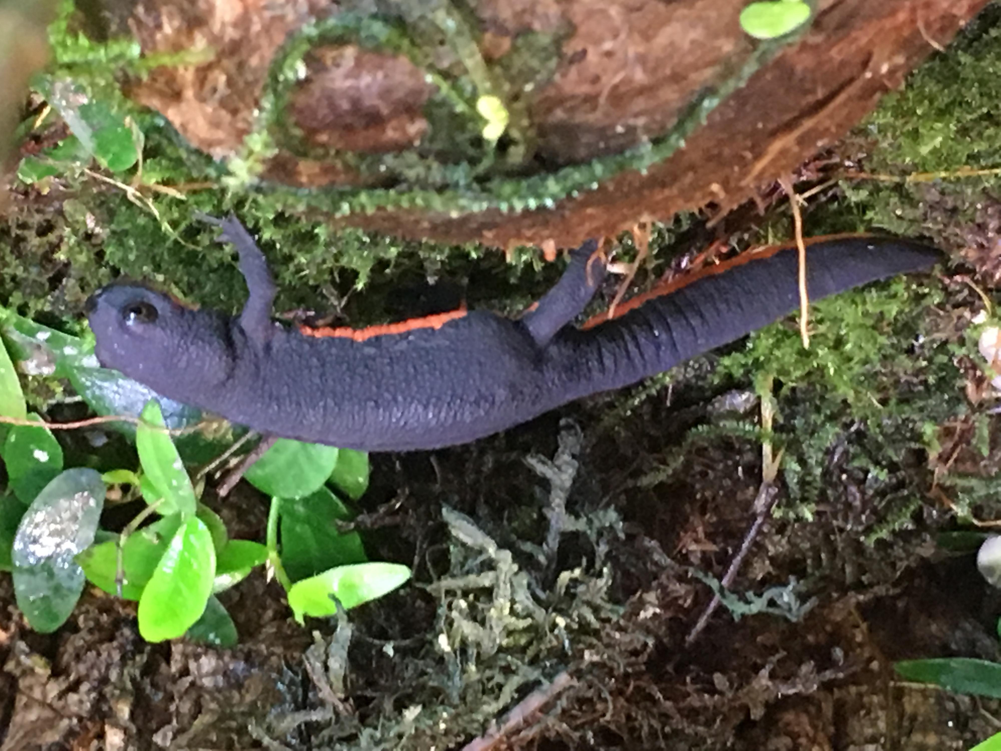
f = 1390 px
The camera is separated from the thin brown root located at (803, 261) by 13.4 cm.
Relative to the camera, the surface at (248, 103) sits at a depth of 10.7 cm.
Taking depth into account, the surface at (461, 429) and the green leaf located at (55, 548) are 4.4 cm apart.
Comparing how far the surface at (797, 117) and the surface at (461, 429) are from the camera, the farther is the surface at (461, 429).
